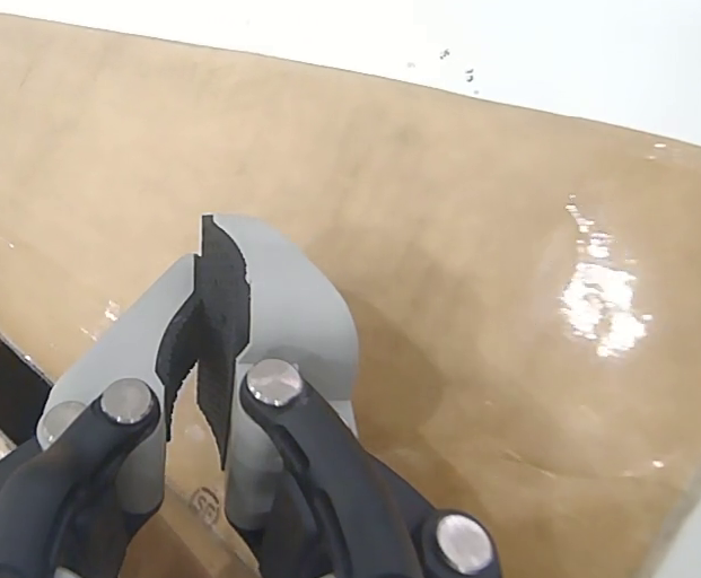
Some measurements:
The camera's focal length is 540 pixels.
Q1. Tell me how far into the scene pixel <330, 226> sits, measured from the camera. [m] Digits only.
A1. 0.131

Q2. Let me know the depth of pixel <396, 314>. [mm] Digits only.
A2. 123

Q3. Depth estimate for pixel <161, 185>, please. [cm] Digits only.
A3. 15.4

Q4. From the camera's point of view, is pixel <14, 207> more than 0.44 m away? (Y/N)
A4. N

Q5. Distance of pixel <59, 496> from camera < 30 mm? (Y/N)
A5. N

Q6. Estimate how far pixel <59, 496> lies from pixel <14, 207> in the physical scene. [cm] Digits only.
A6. 15.4

